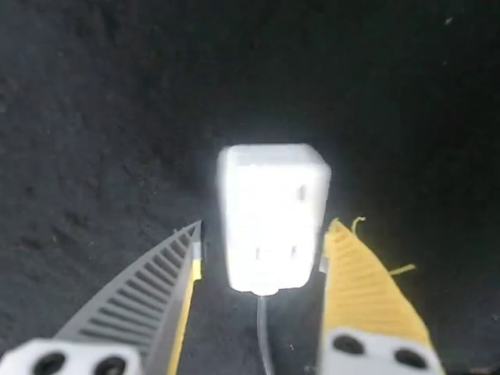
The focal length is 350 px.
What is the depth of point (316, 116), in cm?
12.5
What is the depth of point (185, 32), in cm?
11.3
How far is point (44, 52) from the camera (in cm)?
11.4
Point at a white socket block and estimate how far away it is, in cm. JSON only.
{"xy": [273, 185], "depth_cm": 10.8}
